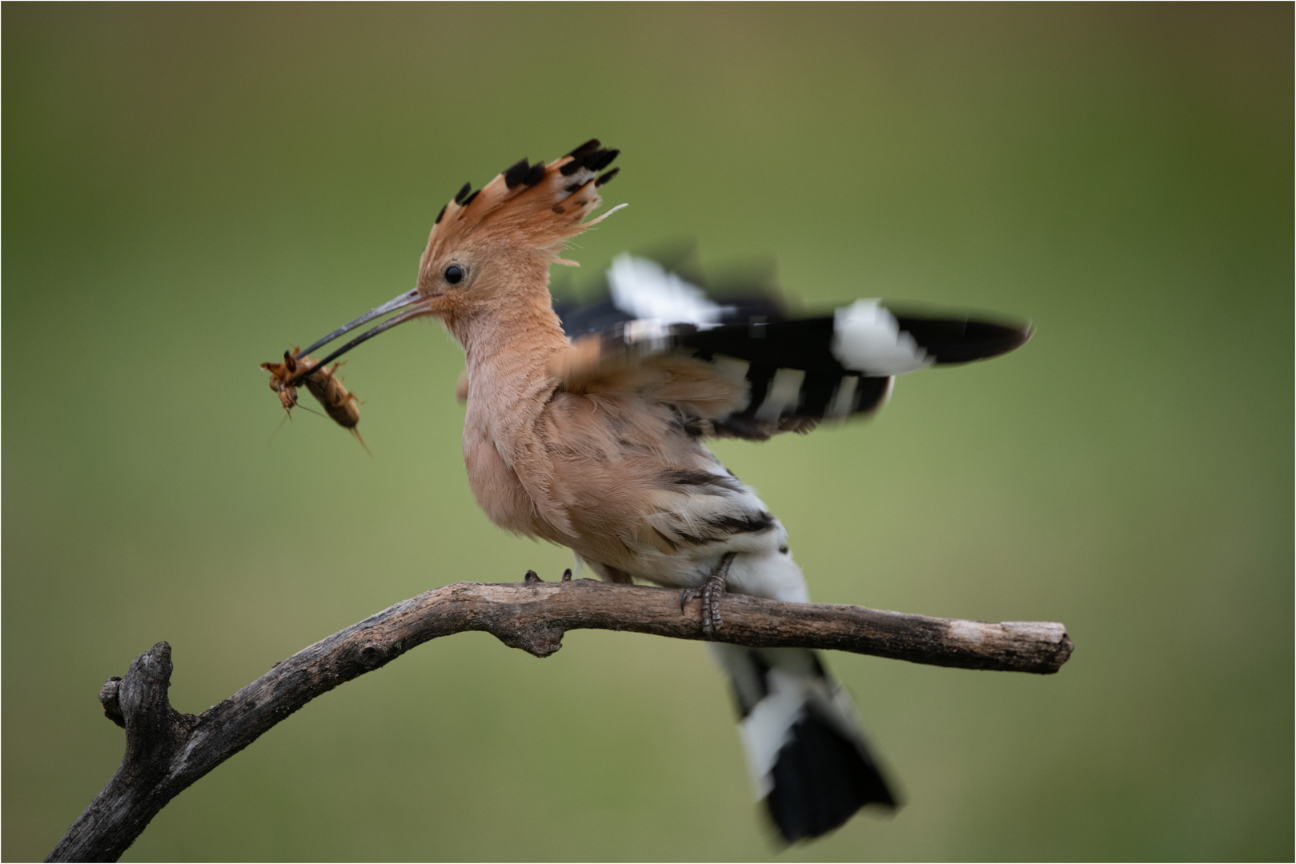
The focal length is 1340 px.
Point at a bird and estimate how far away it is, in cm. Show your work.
Location: (647, 434)
Edge pixels: (486, 186), (896, 802)
Size in pixels = √((896 − 486)² + (802 − 186)²) = 740 px
Real size ≈ 25.5 cm
Depth = focal length × real size / size in pixels = 1340 × 25.5 / 740 = 46.2 cm
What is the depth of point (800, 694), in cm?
51.0
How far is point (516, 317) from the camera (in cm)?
48.9
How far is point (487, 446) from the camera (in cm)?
47.0
